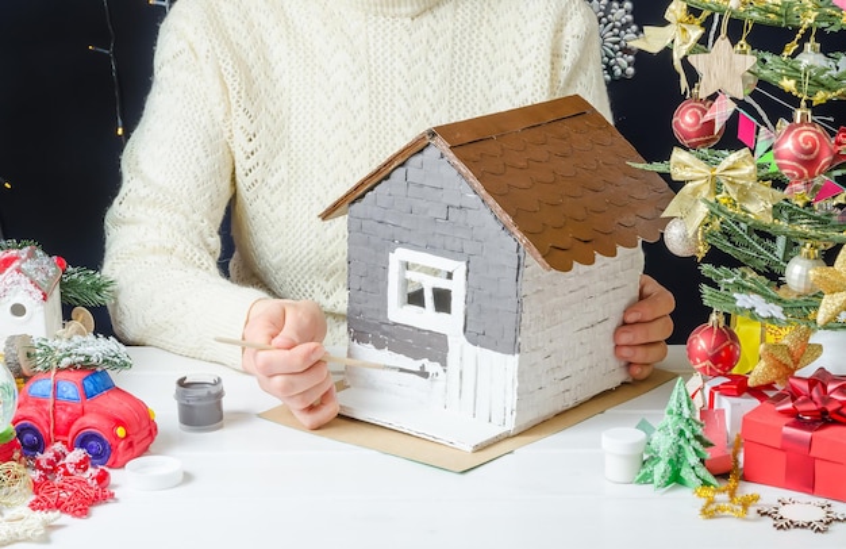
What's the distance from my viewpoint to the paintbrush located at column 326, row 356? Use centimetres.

170.9

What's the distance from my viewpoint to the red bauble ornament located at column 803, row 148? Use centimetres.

145.0

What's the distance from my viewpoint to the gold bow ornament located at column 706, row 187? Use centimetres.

154.3

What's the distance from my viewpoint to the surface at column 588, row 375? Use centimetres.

178.4

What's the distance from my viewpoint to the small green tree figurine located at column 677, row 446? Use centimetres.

159.6

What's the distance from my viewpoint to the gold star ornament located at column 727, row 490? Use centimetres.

157.9

